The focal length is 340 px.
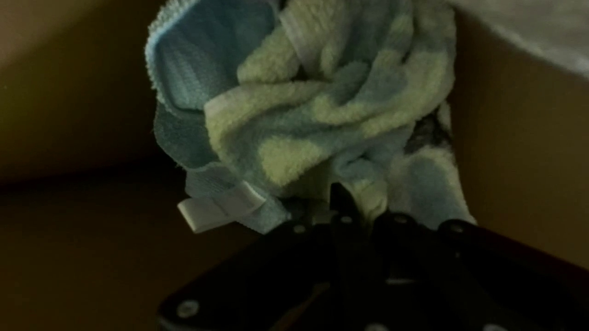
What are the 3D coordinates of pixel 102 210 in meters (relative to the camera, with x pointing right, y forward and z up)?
(-0.114, 0.199, -0.026)

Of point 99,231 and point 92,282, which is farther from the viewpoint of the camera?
point 99,231

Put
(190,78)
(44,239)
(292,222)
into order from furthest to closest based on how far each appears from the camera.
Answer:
1. (44,239)
2. (190,78)
3. (292,222)

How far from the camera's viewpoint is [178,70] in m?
0.138

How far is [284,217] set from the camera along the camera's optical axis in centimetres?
17.2

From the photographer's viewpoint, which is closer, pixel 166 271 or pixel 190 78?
pixel 190 78

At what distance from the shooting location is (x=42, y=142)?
0.185 metres

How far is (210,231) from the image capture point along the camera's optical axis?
0.212 meters

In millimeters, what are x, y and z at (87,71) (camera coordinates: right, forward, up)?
(-108, 174, 49)

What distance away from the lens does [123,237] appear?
187 millimetres

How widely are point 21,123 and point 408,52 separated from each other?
188 millimetres

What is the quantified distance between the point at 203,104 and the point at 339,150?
0.062 meters

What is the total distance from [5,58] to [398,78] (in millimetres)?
168

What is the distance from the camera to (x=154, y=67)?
0.131 metres

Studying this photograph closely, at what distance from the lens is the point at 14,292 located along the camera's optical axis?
14.1cm

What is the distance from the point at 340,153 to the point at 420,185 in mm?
40

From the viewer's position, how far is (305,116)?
13.4cm

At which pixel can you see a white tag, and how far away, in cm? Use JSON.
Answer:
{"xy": [221, 208], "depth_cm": 16.6}
